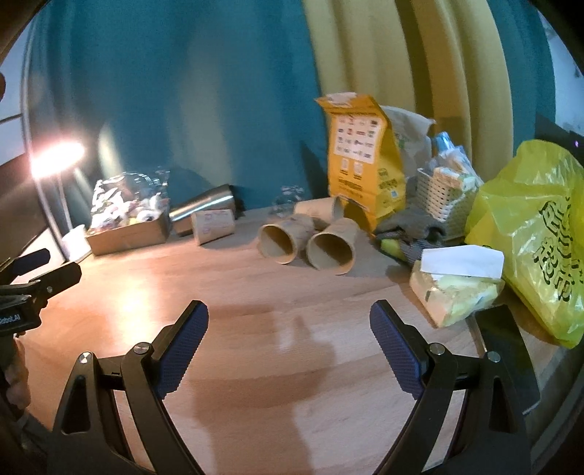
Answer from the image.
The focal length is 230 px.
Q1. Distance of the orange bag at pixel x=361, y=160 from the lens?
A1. Roughly 0.369 m.

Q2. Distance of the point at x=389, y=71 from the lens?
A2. Roughly 0.404 m.

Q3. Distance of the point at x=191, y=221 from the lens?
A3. Roughly 0.456 m.

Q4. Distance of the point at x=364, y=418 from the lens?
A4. Roughly 0.155 m.

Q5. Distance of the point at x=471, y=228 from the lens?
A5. Roughly 0.260 m.

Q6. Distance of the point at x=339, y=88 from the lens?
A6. Roughly 0.454 m.

